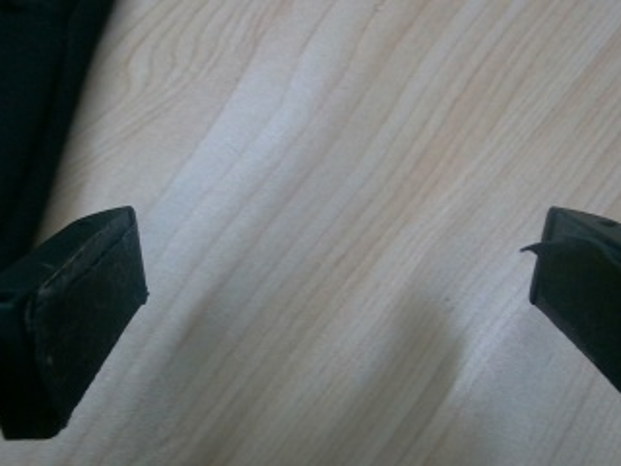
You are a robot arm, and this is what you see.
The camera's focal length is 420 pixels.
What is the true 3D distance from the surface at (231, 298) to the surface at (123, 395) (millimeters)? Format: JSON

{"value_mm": 37}

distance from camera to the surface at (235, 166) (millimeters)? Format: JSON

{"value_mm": 133}

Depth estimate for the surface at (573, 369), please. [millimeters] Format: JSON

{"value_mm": 116}

